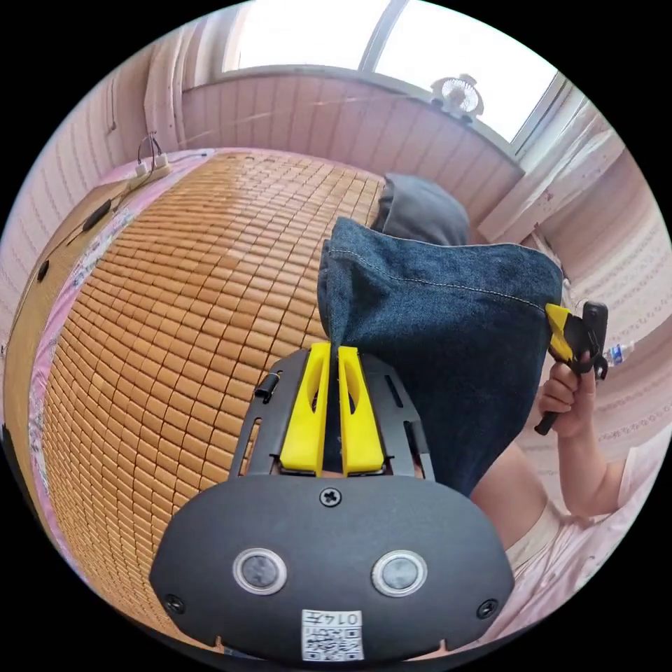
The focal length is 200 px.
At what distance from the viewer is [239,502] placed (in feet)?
0.14

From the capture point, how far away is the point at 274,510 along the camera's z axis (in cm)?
4.1

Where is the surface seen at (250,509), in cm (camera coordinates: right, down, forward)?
(-2.5, 4.6, 4.0)

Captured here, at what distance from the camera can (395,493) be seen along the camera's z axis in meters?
0.05

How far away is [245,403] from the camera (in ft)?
0.74

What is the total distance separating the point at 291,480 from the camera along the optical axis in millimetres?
49

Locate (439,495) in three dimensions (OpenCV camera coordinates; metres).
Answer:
(0.030, 0.045, 0.044)

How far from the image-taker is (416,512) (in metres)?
0.04

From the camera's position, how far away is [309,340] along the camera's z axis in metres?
0.28

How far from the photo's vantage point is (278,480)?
4.9 centimetres

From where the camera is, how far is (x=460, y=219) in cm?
38.5
